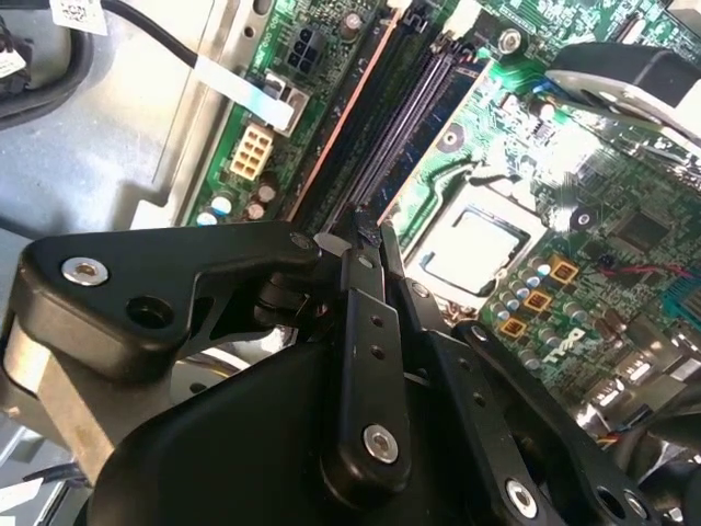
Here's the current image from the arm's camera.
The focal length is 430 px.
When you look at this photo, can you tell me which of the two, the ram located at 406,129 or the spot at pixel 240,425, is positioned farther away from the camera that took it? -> The ram located at 406,129 is more distant.
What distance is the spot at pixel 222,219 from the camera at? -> Its depth is about 18.1 cm.
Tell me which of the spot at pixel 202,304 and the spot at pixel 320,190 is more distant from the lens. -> The spot at pixel 320,190 is further away.
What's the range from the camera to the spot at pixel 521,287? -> Somewhere near 20.6 cm.
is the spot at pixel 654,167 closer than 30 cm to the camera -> Yes.
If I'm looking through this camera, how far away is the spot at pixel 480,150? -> It's roughly 17.7 cm from the lens.
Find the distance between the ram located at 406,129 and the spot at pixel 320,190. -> About 4.1 cm, straight-line.
